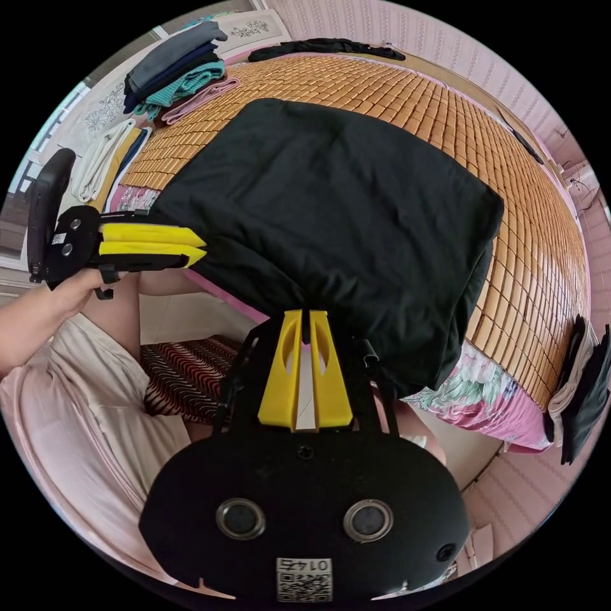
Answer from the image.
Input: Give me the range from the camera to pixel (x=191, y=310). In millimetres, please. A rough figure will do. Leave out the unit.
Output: 894
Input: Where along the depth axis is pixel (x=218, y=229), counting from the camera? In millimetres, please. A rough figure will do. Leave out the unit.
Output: 210
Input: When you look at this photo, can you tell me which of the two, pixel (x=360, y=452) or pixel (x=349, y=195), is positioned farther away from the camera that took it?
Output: pixel (x=349, y=195)
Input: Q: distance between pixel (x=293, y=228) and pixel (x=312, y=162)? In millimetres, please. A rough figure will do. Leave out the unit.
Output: 106
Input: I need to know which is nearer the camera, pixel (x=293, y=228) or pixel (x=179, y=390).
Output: pixel (x=293, y=228)
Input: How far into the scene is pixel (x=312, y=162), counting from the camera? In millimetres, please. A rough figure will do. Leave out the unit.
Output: 190
